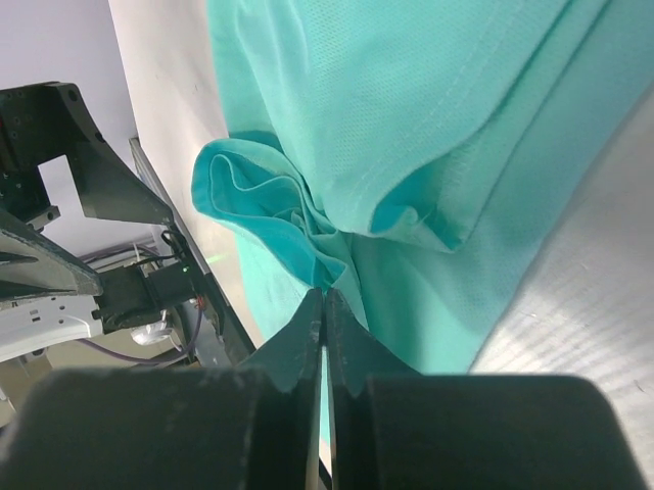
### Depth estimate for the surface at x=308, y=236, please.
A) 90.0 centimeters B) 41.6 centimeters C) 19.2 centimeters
C

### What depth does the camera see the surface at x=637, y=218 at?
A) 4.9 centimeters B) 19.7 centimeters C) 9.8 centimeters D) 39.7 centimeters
C

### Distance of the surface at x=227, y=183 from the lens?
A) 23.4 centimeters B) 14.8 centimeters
A

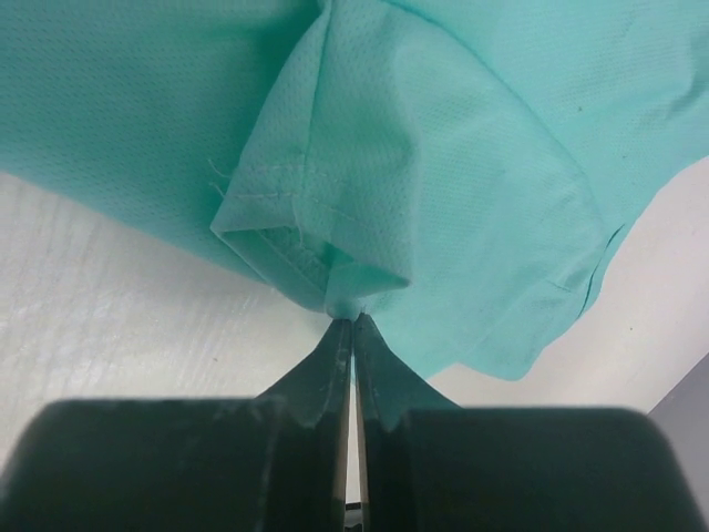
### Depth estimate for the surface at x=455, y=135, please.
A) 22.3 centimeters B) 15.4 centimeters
B

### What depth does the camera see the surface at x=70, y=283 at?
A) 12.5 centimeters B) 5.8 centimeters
A

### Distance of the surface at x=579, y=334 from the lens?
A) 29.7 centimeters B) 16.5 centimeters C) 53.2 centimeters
A

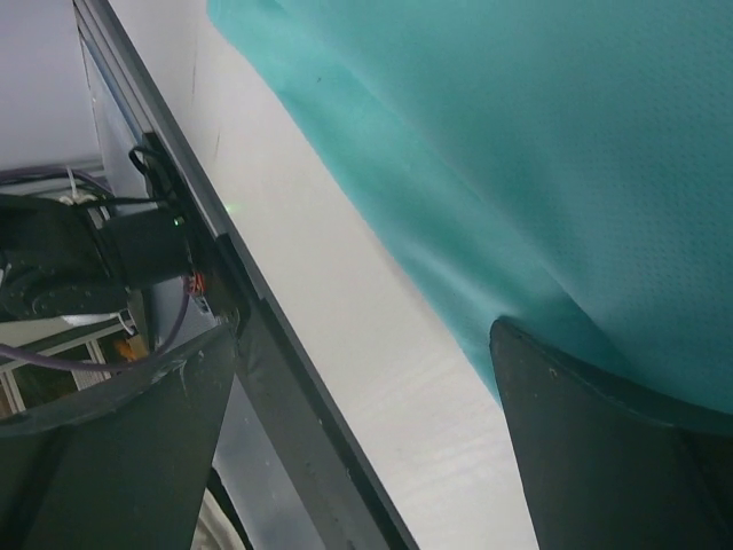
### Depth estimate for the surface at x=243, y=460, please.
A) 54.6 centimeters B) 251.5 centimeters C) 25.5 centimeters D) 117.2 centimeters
A

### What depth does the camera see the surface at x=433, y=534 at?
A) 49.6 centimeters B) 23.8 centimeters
B

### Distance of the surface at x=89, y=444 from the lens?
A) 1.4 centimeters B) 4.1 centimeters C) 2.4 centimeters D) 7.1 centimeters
D

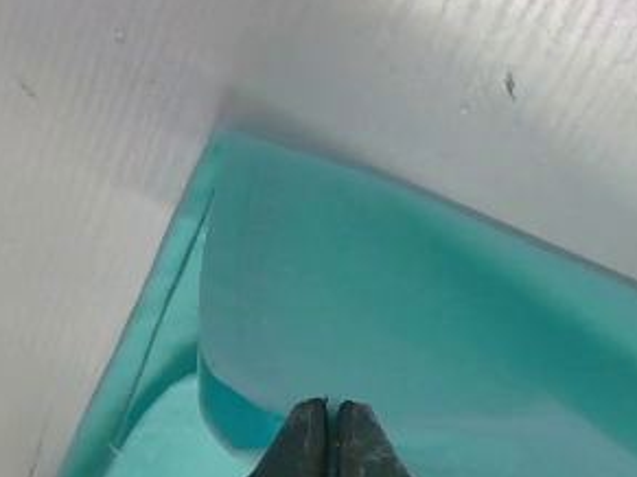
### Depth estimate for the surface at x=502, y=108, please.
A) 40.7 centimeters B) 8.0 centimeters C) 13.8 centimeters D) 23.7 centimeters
D

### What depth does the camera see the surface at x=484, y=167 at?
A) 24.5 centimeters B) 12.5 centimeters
A

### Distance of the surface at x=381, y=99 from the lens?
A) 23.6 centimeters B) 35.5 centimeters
A

